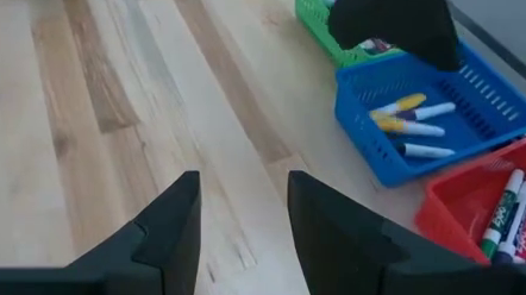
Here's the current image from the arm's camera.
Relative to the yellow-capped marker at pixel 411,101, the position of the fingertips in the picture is lower.
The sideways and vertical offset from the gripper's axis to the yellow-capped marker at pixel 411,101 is 19.8 cm right and 6.7 cm down.
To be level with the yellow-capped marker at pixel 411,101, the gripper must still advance 28.0 cm.
